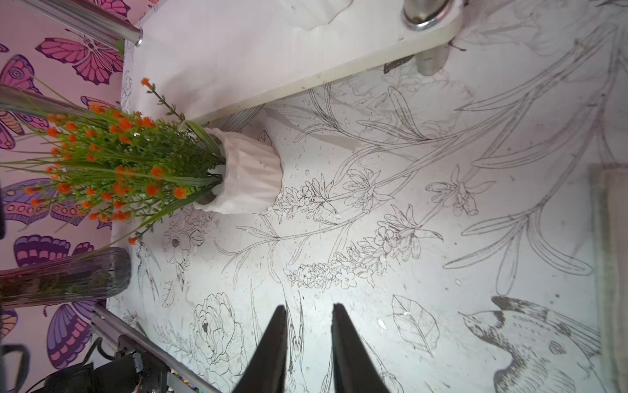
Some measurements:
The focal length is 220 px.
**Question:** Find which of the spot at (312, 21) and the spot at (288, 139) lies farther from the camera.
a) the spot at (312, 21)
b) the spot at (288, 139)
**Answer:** b

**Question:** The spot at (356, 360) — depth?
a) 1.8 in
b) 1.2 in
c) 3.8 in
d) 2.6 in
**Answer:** d

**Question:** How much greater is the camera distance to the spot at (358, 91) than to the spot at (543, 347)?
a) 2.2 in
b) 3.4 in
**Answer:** b

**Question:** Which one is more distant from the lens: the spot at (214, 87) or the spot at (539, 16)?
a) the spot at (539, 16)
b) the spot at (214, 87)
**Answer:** b

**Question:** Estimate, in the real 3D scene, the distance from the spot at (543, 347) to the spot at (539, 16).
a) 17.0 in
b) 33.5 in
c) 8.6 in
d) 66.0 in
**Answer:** c

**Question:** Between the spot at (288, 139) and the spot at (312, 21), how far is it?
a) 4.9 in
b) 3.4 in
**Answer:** a

